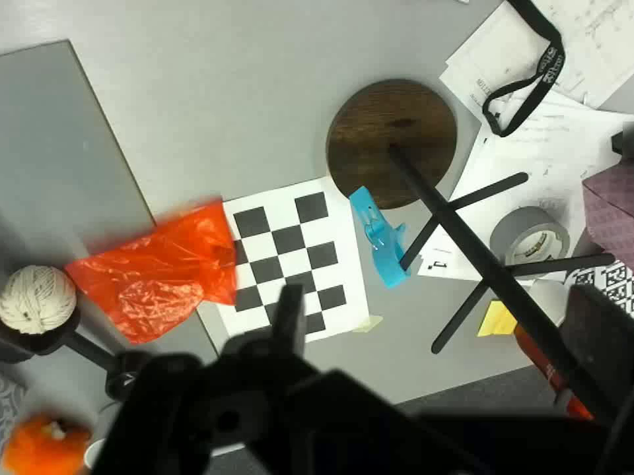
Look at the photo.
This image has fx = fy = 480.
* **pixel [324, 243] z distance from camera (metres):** 0.68
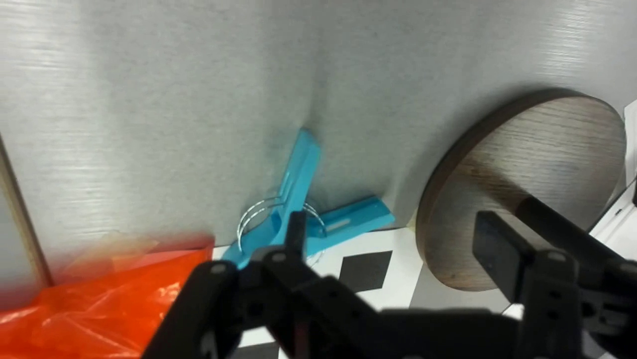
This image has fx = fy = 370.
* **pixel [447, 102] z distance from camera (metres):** 0.22
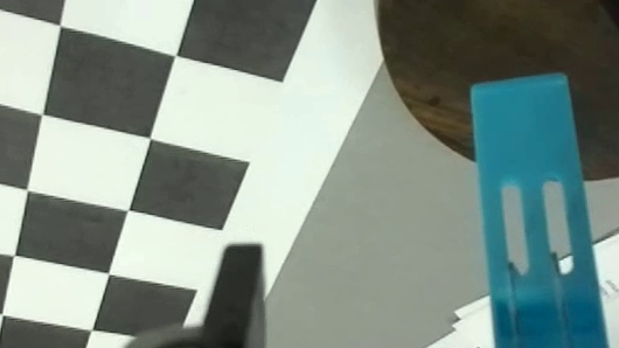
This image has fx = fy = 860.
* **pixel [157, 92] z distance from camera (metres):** 0.31
